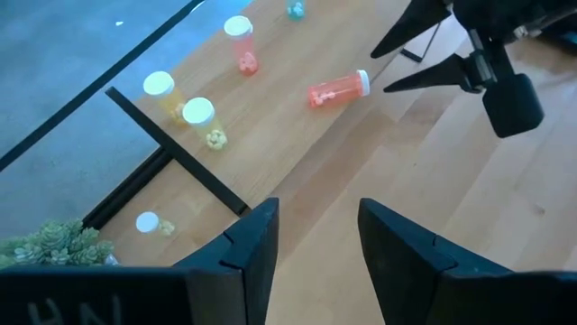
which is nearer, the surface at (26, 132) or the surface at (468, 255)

surface at (468, 255)

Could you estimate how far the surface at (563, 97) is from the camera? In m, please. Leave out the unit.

0.48

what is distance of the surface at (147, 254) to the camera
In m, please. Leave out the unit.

0.42

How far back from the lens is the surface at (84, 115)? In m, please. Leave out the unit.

1.40

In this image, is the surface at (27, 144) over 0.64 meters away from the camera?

yes

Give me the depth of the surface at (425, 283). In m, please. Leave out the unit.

0.06

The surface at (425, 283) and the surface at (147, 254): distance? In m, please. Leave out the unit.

0.44

